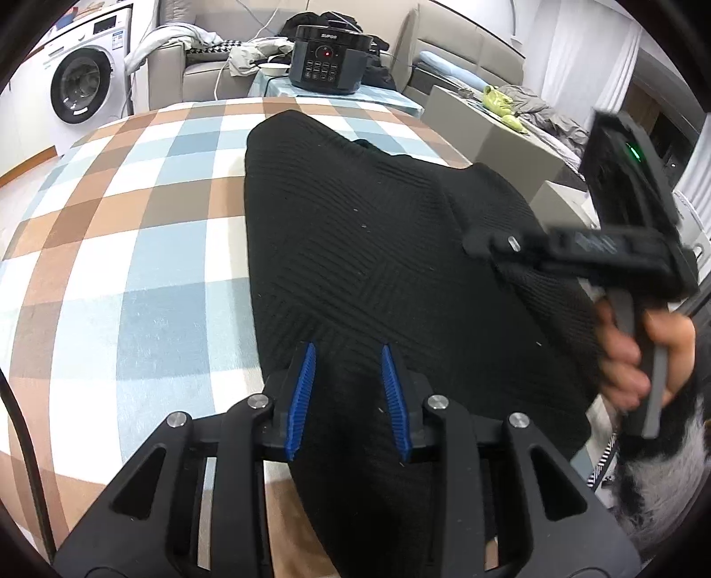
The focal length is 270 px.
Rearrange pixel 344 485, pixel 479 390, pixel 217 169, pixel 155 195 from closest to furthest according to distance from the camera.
pixel 344 485
pixel 479 390
pixel 155 195
pixel 217 169

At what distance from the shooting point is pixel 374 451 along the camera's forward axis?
10.9 centimetres

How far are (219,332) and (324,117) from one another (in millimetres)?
379

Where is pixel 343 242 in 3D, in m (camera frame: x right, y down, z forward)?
(-0.003, -0.023, 0.174)

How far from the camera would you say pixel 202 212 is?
201 millimetres

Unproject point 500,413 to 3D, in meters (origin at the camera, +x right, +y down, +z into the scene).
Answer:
(0.089, 0.079, 0.128)

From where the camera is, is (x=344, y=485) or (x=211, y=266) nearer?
(x=344, y=485)

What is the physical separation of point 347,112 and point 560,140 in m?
2.131

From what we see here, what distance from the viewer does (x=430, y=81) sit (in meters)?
1.801

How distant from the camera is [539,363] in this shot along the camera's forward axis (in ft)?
0.492

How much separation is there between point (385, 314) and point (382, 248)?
0.051 metres

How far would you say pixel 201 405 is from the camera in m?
0.118

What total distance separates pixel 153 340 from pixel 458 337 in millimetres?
187

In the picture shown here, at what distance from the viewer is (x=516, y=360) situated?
0.494ft

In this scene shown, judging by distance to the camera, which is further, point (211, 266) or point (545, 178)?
point (545, 178)

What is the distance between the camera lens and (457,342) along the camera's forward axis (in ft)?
0.504

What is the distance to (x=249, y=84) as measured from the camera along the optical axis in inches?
42.15
